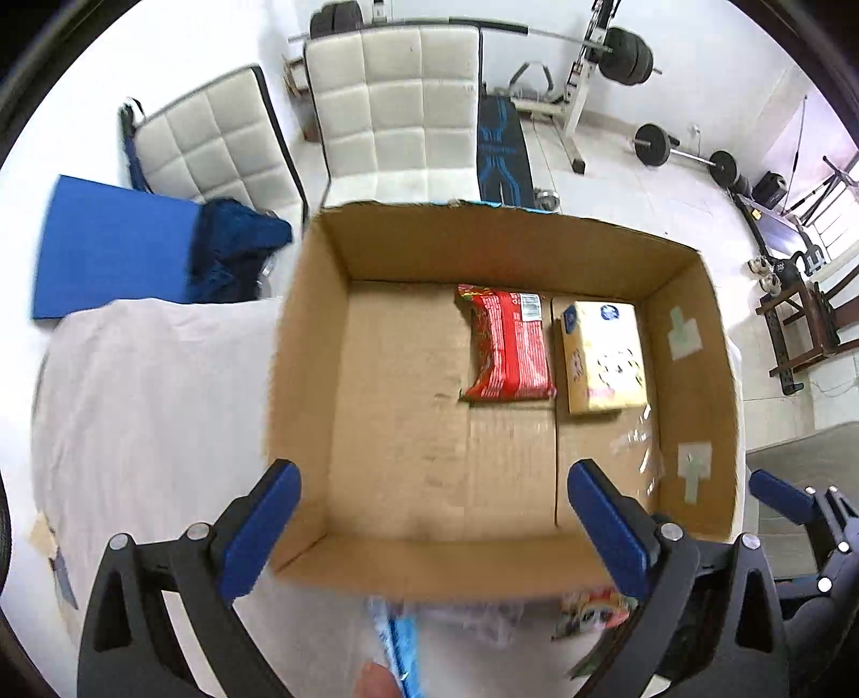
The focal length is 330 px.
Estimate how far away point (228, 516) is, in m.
0.07
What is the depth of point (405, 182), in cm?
71.1
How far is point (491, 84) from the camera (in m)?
1.20
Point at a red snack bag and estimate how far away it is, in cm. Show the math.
Position in the image: (514, 366)
Endpoints: (505, 291), (509, 400)
Size in pixels = √((509 - 505)² + (400 - 291)²) = 109 px
Actual size ≈ 8.8 cm
Depth = focal length · actual size / size in pixels = 330 · 8.8 / 109 = 26.6 cm
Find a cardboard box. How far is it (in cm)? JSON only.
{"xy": [430, 495], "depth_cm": 24.3}
